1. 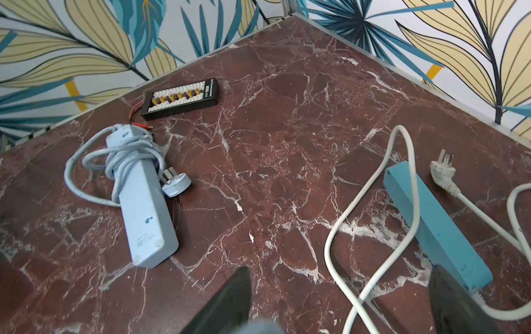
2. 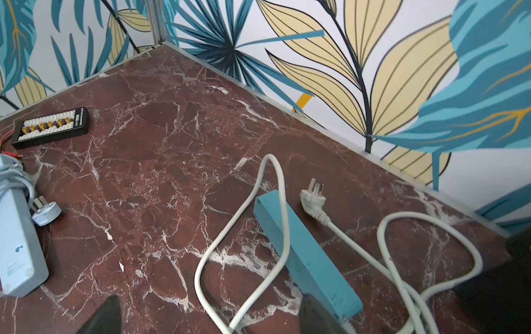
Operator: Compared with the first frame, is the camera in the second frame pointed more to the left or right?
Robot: Right.
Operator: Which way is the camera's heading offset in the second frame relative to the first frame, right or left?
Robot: Right.
